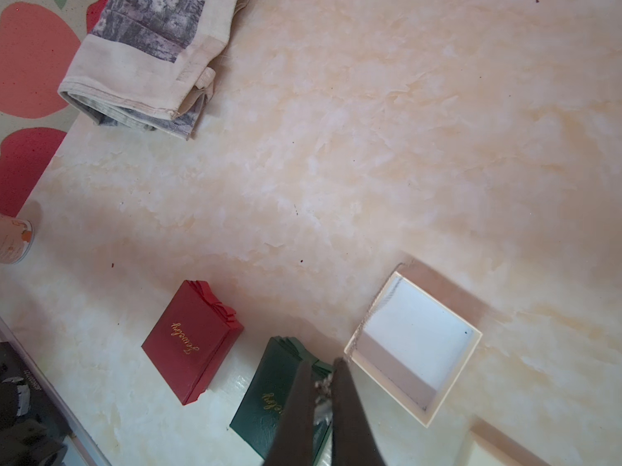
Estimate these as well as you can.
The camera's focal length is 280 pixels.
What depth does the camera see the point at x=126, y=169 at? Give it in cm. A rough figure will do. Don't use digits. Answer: forty-six centimetres
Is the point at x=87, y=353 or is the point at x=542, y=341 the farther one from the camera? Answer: the point at x=87, y=353
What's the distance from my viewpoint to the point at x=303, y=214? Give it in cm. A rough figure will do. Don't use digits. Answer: thirty-four centimetres
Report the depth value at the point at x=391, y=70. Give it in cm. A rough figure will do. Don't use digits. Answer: thirty-four centimetres
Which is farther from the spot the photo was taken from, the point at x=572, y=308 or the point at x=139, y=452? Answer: the point at x=139, y=452
